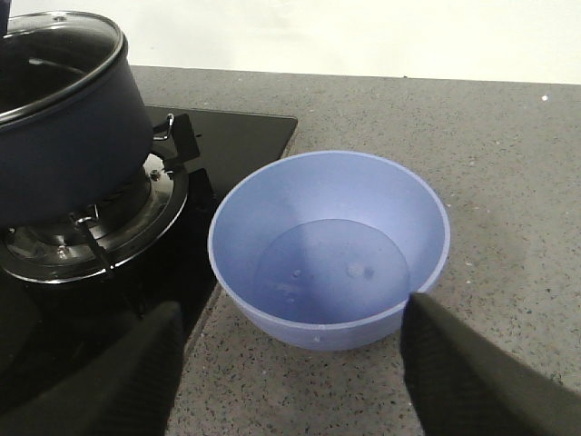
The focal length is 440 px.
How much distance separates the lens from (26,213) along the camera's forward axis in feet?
1.001

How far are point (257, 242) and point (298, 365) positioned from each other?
0.090 meters

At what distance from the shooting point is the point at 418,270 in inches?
11.26

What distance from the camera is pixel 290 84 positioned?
53.7cm

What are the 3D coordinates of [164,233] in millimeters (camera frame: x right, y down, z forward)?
(-109, 21, 374)

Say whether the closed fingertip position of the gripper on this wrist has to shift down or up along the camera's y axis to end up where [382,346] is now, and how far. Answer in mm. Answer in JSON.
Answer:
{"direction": "down", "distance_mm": 58}

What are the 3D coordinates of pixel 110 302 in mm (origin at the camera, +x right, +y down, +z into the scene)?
(-137, 70, 334)

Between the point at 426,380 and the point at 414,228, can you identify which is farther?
the point at 414,228

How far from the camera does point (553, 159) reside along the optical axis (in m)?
0.397

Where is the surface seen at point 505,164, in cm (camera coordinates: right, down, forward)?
(18.8, -3.9, 39.9)

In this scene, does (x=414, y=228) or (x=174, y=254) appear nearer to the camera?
(x=414, y=228)

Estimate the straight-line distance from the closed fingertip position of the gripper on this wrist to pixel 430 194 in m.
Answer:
0.190

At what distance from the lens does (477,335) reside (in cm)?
9.1

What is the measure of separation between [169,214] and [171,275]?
6.0cm

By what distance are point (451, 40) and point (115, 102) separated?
0.371m

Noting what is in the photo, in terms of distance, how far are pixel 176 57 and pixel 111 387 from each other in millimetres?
596

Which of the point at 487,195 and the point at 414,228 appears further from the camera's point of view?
the point at 487,195

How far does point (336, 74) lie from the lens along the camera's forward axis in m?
0.558

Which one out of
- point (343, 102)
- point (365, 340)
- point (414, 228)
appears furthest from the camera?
point (343, 102)

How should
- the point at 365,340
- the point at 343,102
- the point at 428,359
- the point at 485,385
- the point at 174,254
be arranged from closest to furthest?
the point at 485,385 → the point at 428,359 → the point at 365,340 → the point at 174,254 → the point at 343,102

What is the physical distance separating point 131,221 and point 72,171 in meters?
0.089

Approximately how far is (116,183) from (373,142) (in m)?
0.245

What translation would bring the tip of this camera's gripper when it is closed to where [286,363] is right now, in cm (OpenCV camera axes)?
(-0.6, 6.9, 17.2)

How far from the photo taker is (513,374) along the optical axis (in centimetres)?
7.6

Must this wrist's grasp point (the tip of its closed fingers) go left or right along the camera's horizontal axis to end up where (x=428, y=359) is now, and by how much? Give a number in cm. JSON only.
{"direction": "right", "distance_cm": 2.8}

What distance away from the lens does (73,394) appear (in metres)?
0.073

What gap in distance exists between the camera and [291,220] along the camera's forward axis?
1.121ft
